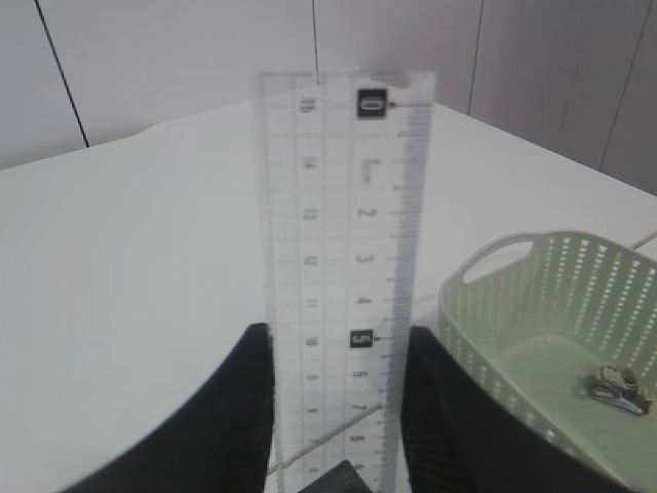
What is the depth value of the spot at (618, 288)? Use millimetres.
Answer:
360 millimetres
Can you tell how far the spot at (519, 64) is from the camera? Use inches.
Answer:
45.3 inches
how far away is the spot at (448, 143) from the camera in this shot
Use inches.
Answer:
27.6 inches
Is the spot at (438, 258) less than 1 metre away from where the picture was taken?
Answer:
yep
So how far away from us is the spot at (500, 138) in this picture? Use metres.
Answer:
0.706 metres
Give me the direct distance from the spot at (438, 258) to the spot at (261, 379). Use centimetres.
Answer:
41.1 centimetres
